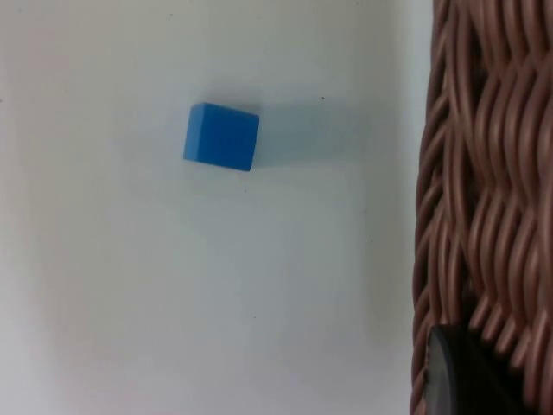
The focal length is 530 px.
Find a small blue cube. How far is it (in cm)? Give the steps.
Pixel: (222, 137)
Edges: (188, 129), (255, 143)
Span in the image = sqrt((255 - 188)^2 + (143 - 129)^2) = 68 px
True span: about 3.5 cm
Depth = focal length * true span / span in the image = 530 * 3.5 / 68 = 27.3 cm
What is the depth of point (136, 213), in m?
0.28
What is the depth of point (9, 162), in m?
0.25
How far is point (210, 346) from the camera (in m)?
0.30
